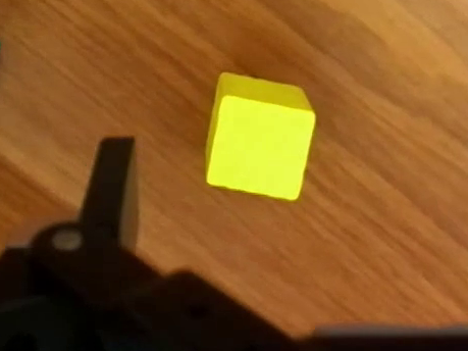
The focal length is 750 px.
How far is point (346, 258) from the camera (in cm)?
26.9
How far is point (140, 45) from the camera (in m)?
0.252
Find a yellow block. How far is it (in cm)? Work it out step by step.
Position in the image: (264, 118)
Edges: (210, 127), (309, 146)
Span in the image = √((309 - 210)² + (146 - 127)²) = 101 px
Physical span ≈ 3.1 cm
Distance = focal length × physical span / span in the image = 750 × 3.1 / 101 = 23.0 cm
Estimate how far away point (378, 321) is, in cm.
28.2
